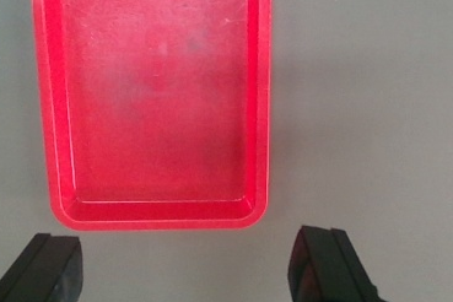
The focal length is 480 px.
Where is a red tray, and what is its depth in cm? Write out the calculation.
Position in the image: (152, 39)
Opposite edges: (41, 89), (268, 89)
Apparent size = 268 - 41 = 227 px
Real size: about 26.1 cm
Distance from the camera = focal length * real size / apparent size = 480 * 26.1 / 227 = 55.2 cm
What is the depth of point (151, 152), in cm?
59.0
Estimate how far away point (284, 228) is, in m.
0.62
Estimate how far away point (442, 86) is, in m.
0.58
